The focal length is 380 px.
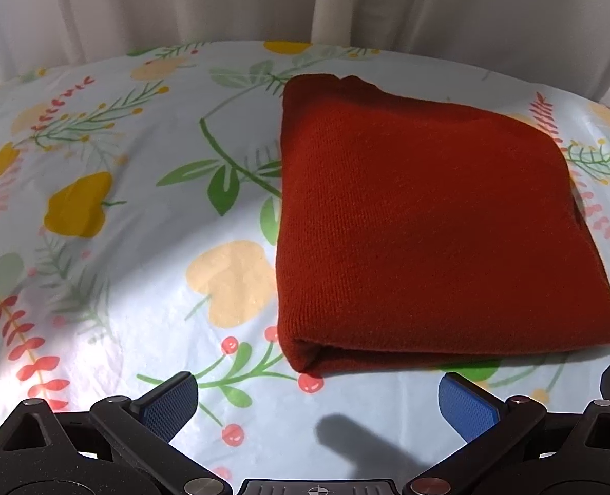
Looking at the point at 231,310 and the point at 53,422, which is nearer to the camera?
the point at 53,422

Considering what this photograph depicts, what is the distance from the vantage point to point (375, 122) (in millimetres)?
253

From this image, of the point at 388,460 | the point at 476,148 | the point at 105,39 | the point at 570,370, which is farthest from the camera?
the point at 105,39

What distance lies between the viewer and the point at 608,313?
0.576 feet

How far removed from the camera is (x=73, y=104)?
38.8cm

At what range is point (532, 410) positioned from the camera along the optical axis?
7.9 centimetres

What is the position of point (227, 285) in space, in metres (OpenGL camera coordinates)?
(-0.050, -0.024, -0.242)

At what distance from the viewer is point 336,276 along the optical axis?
186mm

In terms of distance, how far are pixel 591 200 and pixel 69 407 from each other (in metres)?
0.461

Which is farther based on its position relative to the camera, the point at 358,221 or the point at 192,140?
the point at 192,140

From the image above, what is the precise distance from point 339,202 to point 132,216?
0.170 m

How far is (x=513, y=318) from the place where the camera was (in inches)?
7.09

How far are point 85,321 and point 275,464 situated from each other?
0.156m

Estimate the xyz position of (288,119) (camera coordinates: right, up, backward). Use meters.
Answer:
(-0.013, 0.098, -0.281)

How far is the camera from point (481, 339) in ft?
0.593

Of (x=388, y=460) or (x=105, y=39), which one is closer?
(x=388, y=460)

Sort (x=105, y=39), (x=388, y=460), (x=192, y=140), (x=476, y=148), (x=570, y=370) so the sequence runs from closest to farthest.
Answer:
1. (x=388, y=460)
2. (x=570, y=370)
3. (x=476, y=148)
4. (x=192, y=140)
5. (x=105, y=39)

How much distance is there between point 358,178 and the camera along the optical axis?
219 mm

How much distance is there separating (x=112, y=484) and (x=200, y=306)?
7.16 inches

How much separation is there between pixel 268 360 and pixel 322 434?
0.053 metres

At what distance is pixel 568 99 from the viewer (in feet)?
1.280

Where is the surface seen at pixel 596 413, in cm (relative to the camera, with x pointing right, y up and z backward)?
(7.5, -4.1, -6.9)
